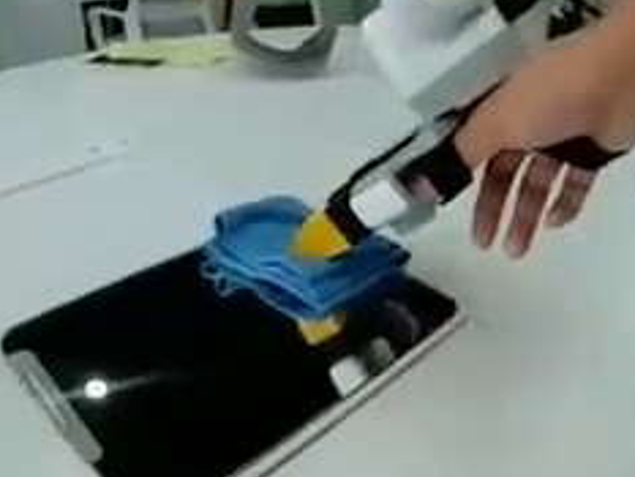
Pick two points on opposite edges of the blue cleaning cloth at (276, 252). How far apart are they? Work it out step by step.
Physical size ≈ 10.7 cm
Edge pixels: (215, 228), (372, 291)
Apparent size = √((372 − 215)² + (291 − 228)²) = 169 px
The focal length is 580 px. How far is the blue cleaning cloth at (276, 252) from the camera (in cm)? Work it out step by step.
Depth = focal length × physical size / apparent size = 580 × 10.7 / 169 = 36.7 cm
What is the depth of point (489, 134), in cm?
26.6
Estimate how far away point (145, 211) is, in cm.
44.2
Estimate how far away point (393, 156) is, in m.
0.320
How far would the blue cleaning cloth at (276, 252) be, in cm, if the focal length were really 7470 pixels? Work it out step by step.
Depth = focal length × physical size / apparent size = 7470 × 10.7 / 169 = 473.0 cm
